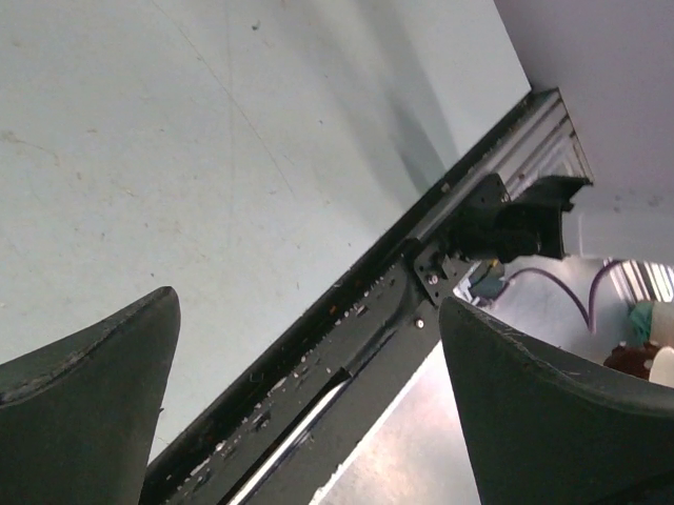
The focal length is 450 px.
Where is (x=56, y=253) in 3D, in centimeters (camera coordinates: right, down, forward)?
(-21.4, 0.0, 33.2)

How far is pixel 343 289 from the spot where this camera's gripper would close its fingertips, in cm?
34.3

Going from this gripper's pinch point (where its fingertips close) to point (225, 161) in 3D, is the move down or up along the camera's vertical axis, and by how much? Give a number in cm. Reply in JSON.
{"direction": "up", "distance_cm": 10.2}

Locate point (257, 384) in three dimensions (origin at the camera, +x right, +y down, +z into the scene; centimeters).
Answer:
(-7.7, 12.7, 43.1)

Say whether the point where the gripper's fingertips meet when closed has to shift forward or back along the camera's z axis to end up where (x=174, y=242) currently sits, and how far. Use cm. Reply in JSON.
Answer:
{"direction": "forward", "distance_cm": 23.4}

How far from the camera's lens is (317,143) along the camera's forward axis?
46.8 cm

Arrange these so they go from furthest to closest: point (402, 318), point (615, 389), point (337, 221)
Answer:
point (402, 318), point (337, 221), point (615, 389)

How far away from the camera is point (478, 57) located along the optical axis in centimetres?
61.5

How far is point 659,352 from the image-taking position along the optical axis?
69.9 cm

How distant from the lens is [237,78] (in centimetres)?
41.9

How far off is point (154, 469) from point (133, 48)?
35.4 cm

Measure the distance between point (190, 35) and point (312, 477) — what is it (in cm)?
43.6

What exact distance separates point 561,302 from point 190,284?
0.566m

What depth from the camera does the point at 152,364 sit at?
12.3 cm

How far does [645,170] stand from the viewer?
70.4cm

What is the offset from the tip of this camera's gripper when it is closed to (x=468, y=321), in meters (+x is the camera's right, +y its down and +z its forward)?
(0.045, 0.000, -0.024)

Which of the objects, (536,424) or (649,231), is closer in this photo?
(536,424)

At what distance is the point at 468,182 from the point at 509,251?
13.2 cm

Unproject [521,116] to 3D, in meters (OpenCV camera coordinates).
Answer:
(0.270, -0.200, 0.679)

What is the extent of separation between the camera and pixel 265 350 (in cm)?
43.3

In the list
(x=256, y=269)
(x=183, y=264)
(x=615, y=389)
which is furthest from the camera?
(x=256, y=269)

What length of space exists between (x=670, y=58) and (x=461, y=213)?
338mm

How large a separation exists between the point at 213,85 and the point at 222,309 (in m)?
0.204

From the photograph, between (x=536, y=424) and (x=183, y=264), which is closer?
(x=536, y=424)

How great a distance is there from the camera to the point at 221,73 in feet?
1.346

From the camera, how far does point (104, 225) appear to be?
35.2 centimetres

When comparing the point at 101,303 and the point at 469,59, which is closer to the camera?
the point at 101,303
